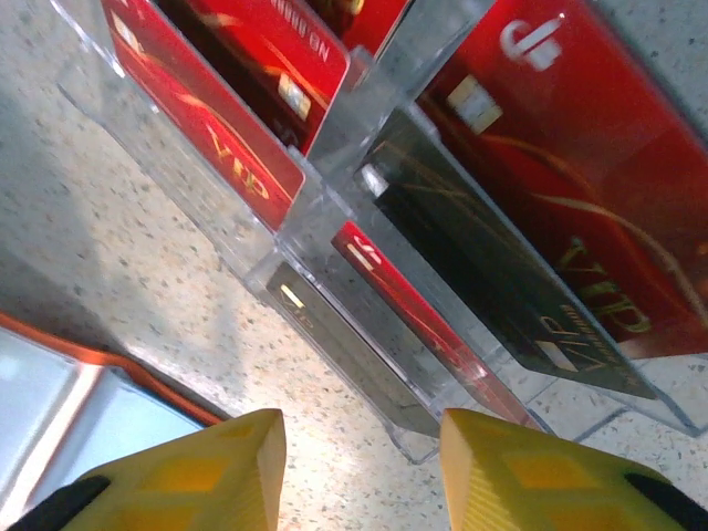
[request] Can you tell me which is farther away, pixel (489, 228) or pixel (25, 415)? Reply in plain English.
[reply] Pixel (25, 415) is the farther one.
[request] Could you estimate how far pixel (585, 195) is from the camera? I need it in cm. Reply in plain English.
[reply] About 9.0 cm.
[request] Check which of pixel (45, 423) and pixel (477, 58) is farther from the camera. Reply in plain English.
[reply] Pixel (45, 423) is further.
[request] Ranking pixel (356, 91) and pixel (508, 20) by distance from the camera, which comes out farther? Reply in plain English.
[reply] Pixel (356, 91) is further.
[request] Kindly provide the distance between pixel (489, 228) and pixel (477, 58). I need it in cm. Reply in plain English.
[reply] It's about 3.5 cm.
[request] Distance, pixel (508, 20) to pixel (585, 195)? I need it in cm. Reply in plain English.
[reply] Around 3.8 cm, point to point.
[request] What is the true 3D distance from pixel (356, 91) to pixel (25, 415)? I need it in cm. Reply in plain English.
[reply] Around 20.4 cm, point to point.
